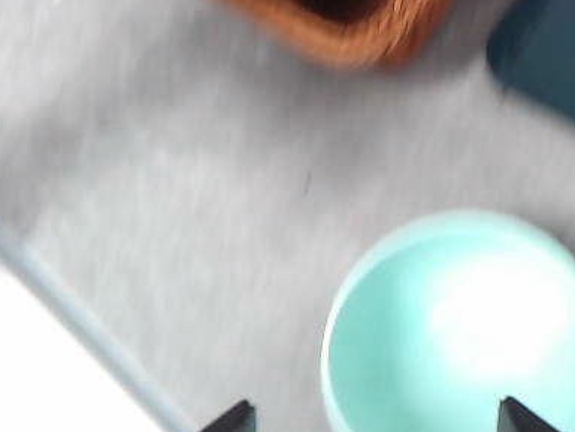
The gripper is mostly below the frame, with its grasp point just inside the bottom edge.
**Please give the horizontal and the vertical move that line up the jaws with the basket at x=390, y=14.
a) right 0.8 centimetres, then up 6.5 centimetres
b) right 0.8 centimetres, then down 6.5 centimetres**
a

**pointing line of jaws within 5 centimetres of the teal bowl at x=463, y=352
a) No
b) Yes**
a

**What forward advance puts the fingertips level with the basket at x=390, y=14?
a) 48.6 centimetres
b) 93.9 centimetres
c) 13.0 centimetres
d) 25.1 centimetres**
d

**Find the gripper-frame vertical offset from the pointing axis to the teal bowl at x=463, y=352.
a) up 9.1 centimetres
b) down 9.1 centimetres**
b

